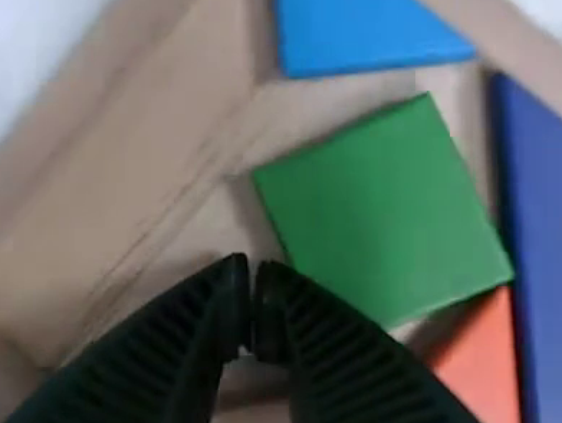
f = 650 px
**Has the spot at 209,310 got more than 200 millimeters of space between it and the camera?
A) No
B) Yes**
A)

**Can you tell how far the square wooden tray at 78,81 is from the camera?
A) 230 millimeters
B) 41 millimeters
C) 73 millimeters
D) 129 millimeters**
D)

**At what distance from the camera does the spot at 321,190 appear?
A) 178 millimeters
B) 84 millimeters
C) 123 millimeters
D) 259 millimeters**
C)

**Need depth of the light blue triangle at 345,5 from the camera.
A) 120 millimeters
B) 259 millimeters**
A)

**i need the depth for the green square at 383,213
A) 122 millimeters
B) 57 millimeters**
A)

**distance camera the spot at 108,248
A) 132 millimeters
B) 79 millimeters**
A)

